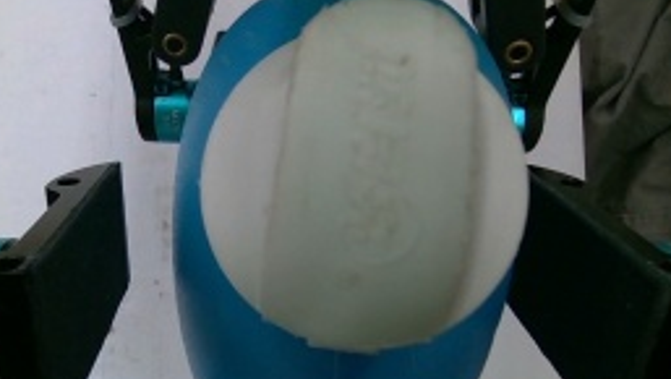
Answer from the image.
Please give distance of the surface at x=50, y=48 from the surface at x=552, y=139. Answer: The surface at x=552, y=139 lies at a distance from the surface at x=50, y=48 of about 333 mm.
Any idea how far the surface at x=484, y=239 is from the surface at x=651, y=158? Answer: Going straight from the surface at x=484, y=239 to the surface at x=651, y=158 covers 373 mm.
From this vantage point, how far off is the cap at x=361, y=165? Answer "N/A" if you can't see it. Answer: The camera sees the cap at x=361, y=165 at a depth of 63 mm.
